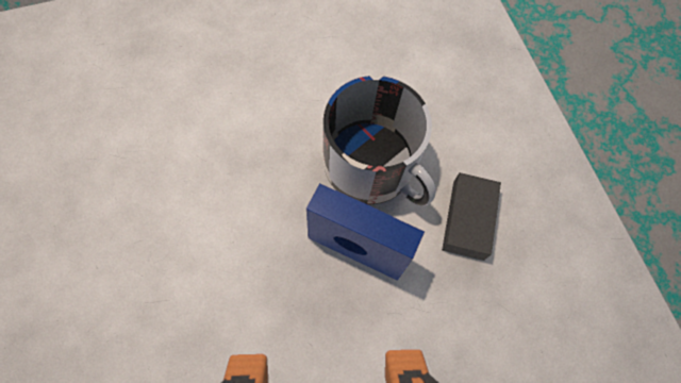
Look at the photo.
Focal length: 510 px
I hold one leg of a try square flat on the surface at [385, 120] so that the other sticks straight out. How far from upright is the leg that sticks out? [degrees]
87

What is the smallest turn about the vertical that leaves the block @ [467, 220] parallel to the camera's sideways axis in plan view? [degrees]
76

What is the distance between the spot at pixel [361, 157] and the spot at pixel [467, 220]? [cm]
11

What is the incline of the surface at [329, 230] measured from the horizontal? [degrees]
90

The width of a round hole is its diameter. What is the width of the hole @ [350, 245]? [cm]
3

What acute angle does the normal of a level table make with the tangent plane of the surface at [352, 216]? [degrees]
90

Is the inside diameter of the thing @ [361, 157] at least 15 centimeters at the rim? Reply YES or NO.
NO.

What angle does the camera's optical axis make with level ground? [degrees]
68

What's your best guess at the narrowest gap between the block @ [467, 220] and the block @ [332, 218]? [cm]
3

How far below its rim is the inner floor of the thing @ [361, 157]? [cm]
7

